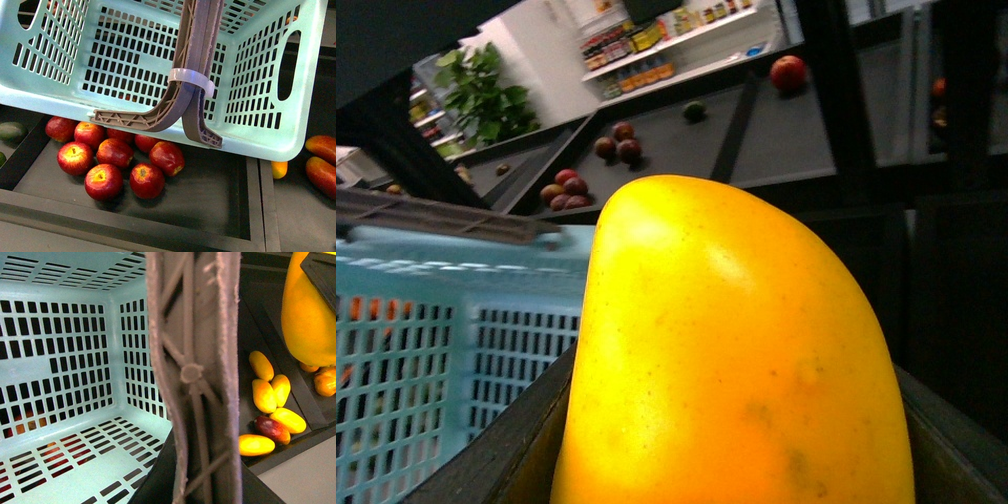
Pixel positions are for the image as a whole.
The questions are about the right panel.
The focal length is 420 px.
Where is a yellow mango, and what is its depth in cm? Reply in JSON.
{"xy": [735, 347], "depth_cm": 6.3}
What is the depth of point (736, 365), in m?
0.062
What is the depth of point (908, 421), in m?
0.073
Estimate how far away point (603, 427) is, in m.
0.063
